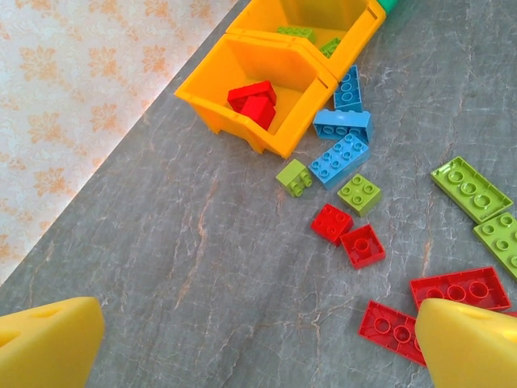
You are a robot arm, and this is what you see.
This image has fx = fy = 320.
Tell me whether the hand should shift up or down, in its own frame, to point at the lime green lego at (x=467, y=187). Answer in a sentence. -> To aim directly at the lime green lego at (x=467, y=187), the end effector must shift, in its own frame, down.
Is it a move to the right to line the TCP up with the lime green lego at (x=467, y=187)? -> yes
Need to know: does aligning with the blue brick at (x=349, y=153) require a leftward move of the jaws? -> no
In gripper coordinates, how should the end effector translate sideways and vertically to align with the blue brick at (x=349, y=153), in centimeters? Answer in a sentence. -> In the gripper frame, pointing the fingers straight at the blue brick at (x=349, y=153) calls for a shift of 9.9 centimeters right and 3.9 centimeters down.
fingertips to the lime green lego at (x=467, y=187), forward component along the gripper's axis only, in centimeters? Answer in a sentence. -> The along-axis distance from the fingertips to the lime green lego at (x=467, y=187) works out to 20.6 centimeters.
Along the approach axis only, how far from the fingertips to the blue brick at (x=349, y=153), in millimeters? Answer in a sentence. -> Along the tool axis, the blue brick at (x=349, y=153) sits beyond the tool tip by 268 millimeters.
